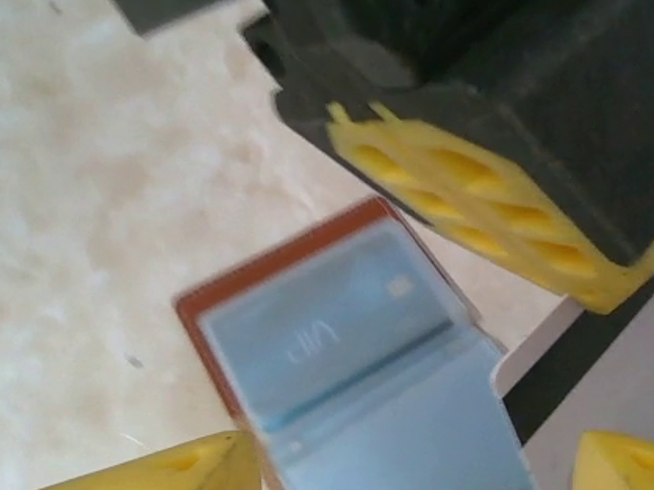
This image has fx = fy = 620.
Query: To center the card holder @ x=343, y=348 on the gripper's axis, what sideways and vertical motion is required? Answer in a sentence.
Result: The gripper should go 29 mm to the left and 78 mm down.
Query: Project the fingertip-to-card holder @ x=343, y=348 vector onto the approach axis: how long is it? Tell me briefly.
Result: Looks like 134 mm.
